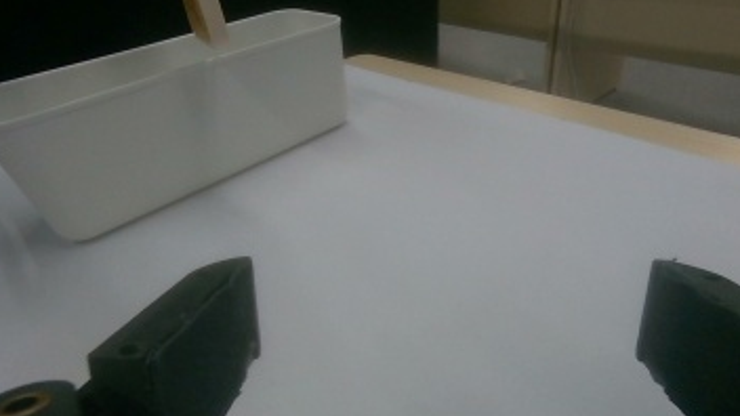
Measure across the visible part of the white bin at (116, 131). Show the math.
True size ≈ 25.4 cm
Edges: (7, 170), (342, 82)
Size in pixels = √((342 − 7)² + (170 − 82)²) = 346 px
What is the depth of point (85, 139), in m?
0.29
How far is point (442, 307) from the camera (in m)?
0.25
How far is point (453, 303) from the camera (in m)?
0.26
